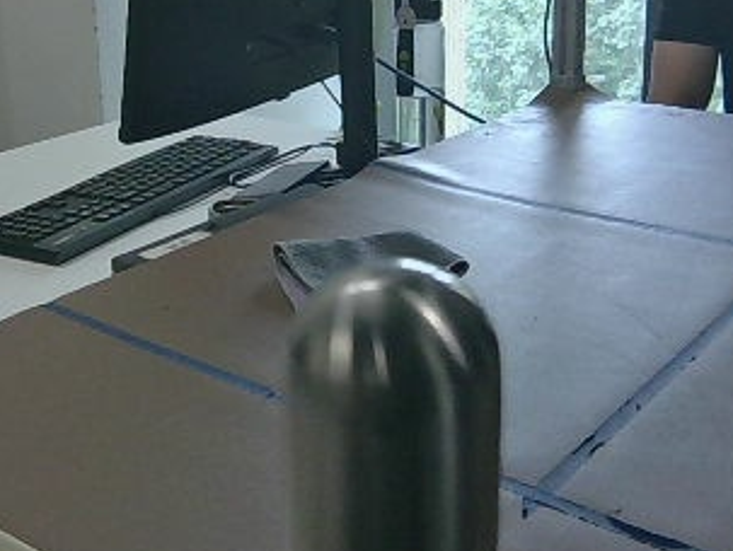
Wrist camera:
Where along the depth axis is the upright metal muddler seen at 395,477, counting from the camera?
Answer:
0.102 m
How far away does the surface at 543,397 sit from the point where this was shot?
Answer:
0.674 m
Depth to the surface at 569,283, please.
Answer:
0.833 m
